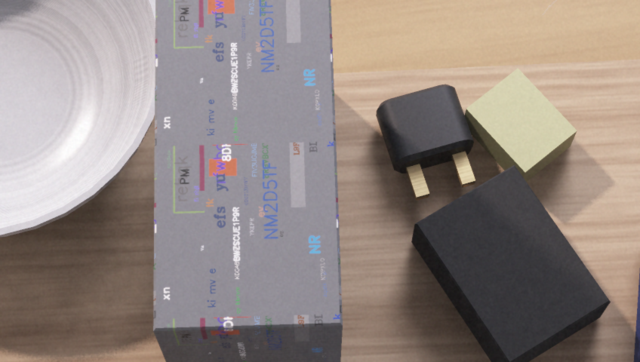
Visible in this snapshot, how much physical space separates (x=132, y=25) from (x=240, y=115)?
0.743ft

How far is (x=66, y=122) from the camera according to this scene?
72.3cm

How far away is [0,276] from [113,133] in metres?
0.083

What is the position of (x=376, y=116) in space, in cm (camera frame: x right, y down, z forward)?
(2.6, -3.0, 71.9)

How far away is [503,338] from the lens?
0.664 meters

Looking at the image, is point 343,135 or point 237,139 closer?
point 237,139

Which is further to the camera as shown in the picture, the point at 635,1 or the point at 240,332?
the point at 635,1

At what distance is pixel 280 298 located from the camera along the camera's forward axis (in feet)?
1.595

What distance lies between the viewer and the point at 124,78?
2.361 ft

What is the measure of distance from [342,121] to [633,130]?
0.449 ft

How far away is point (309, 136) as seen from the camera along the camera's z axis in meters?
0.505

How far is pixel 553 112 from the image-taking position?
2.322 ft

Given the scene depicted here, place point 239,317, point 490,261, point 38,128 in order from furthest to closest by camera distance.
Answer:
1. point 38,128
2. point 490,261
3. point 239,317

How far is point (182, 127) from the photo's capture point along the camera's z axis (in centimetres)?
50.6

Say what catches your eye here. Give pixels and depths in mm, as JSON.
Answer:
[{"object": "box", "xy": [509, 269], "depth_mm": 674}, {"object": "charger", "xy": [426, 134], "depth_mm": 704}]

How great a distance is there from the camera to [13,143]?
72.0 cm

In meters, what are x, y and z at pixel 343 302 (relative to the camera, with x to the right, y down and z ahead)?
(0.010, 0.055, 0.698)
